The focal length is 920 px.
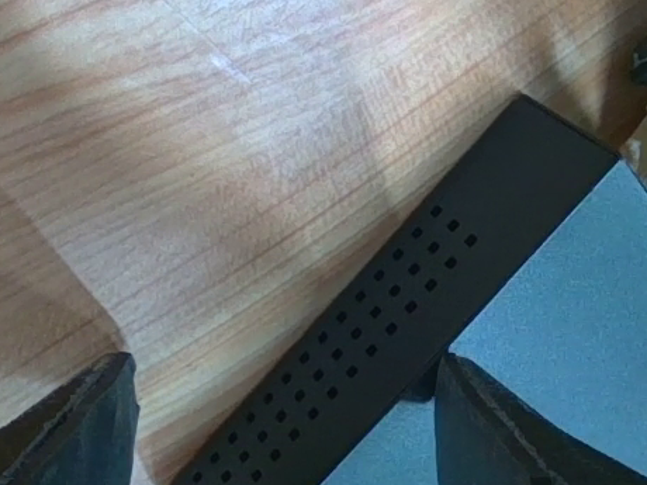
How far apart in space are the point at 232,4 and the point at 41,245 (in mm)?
44

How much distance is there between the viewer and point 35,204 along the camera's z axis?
12.7cm

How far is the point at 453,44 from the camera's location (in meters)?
0.15

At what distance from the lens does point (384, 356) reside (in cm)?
15.6

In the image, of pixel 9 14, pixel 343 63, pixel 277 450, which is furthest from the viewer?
pixel 277 450

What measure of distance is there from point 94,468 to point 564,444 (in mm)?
58

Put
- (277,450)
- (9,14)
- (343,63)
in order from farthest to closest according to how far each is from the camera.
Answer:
1. (277,450)
2. (343,63)
3. (9,14)

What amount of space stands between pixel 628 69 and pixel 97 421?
117 mm

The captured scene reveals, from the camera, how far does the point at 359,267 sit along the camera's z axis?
165 mm

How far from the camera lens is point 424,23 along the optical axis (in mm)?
144

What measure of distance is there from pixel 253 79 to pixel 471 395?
0.06 metres

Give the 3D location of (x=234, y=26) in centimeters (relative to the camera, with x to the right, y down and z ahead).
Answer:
(-1.3, -3.0, 12.8)

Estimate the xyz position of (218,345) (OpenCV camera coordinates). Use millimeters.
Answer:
(-18, 18, 158)

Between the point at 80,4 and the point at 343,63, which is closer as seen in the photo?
the point at 80,4

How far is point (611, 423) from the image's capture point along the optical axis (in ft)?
0.61

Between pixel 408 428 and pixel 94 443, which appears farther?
pixel 408 428

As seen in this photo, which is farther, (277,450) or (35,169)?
(277,450)

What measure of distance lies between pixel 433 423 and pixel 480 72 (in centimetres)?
5.9

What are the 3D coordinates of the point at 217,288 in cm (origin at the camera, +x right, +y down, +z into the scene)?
(-1.8, 0.8, 15.2)

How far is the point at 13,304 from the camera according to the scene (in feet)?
0.44

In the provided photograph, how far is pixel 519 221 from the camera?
151 millimetres

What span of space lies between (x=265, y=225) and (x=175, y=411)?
0.04m

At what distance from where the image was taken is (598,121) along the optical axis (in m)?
0.18
